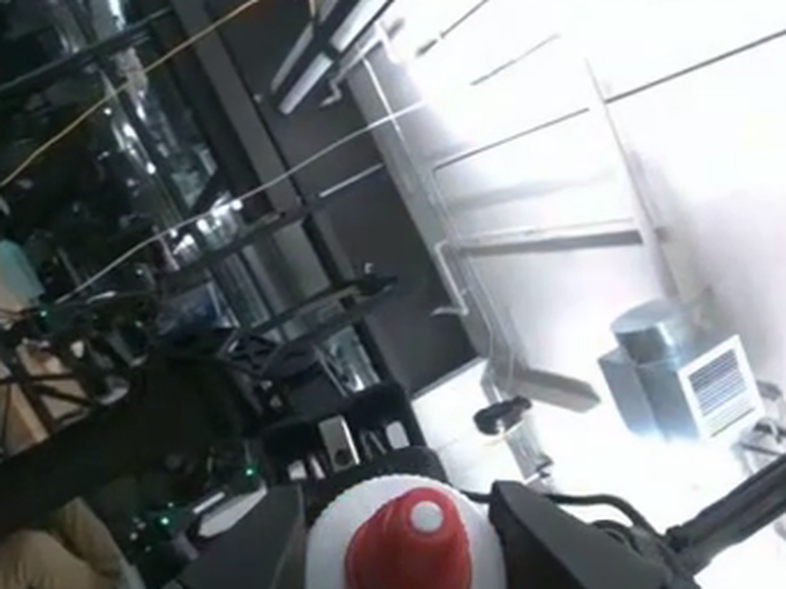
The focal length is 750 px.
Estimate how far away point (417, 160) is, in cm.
454.2
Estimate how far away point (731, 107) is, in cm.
242.3
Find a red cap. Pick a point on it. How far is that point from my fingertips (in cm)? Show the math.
Where the fingertips would meet: pixel (404, 520), depth ~ 11.0 cm
Red cap: pixel (410, 543), depth ~ 8.8 cm
Ahead = object depth - fingertip depth = 8.8 - 11.0 = -2.2 cm
Right of the fingertips ~ -0.1 cm
Down from the fingertips ~ -0.1 cm
Distance = sqrt(ahead**2 + right**2 + down**2) = sqrt((-2.2)**2 + (-0.1)**2 + (-0.1)**2) = 2.2 cm
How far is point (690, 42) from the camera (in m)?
2.431
